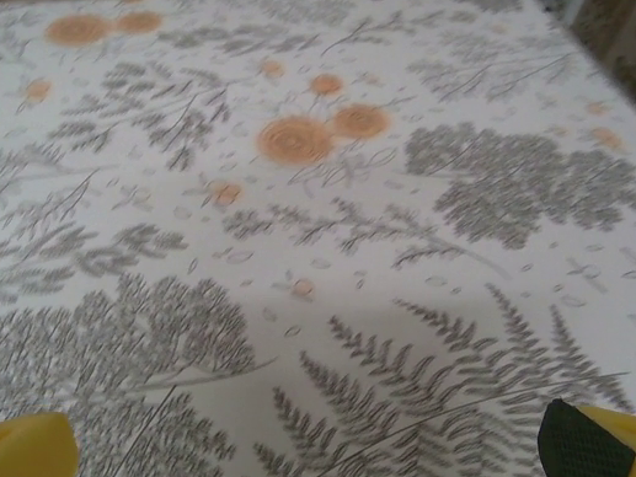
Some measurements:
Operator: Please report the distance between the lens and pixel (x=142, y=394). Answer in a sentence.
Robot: It's about 6.9 inches away.
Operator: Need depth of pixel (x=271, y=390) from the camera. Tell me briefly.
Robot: Roughly 7.0 inches from the viewpoint.
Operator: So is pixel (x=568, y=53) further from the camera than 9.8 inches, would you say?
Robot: yes
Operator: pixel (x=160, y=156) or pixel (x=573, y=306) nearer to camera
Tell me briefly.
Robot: Should be pixel (x=573, y=306).
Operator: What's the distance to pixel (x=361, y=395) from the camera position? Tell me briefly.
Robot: Roughly 7.1 inches.
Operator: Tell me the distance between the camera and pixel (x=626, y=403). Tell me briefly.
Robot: Roughly 7.2 inches.
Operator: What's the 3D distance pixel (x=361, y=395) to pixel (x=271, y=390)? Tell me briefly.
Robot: About 1.3 inches apart.
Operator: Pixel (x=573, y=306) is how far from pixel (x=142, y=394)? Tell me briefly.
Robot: 7.2 inches or so.
